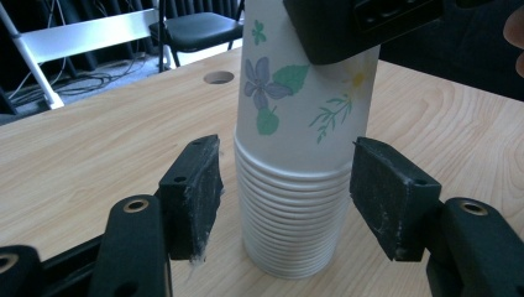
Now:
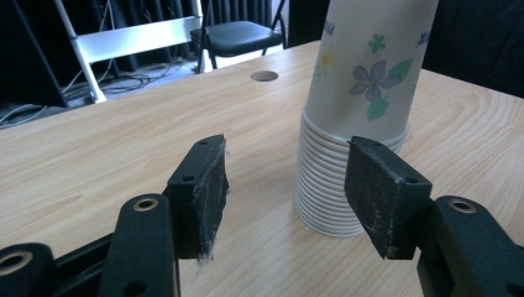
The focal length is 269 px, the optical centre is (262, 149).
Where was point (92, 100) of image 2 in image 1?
[46, 104]
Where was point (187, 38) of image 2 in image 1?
[147, 33]
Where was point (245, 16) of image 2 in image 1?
[210, 7]
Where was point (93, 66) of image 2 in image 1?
[43, 66]
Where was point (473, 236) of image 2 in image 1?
on the gripper
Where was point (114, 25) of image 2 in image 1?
[64, 20]
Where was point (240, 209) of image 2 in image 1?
hidden
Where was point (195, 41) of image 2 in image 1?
[155, 36]
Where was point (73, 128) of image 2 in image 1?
out of view
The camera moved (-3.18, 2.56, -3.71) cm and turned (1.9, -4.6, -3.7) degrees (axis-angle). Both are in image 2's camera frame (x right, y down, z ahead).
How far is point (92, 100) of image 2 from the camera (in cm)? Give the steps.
Match in image 1: (46, 104)
Lens distortion: small
Without the rotation = (46, 104) rotated by (-1.9, 4.6, 3.7) degrees = (83, 103)
Shift in x = 83 - 92 = -9 px, too small to triangulate
Depth ≈ 168.3 cm
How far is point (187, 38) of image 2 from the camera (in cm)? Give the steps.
Match in image 1: (147, 33)
Lens distortion: small
Without the rotation = (147, 33) rotated by (-1.9, 4.6, 3.7) degrees = (180, 40)
Shift in x = 180 - 187 = -7 px, too small to triangulate
Depth ≈ 176.6 cm
